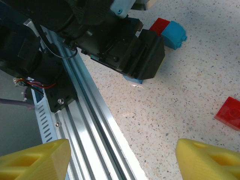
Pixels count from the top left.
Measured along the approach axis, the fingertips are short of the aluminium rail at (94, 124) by 16cm.
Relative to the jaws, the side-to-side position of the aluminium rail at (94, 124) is 5cm to the left.
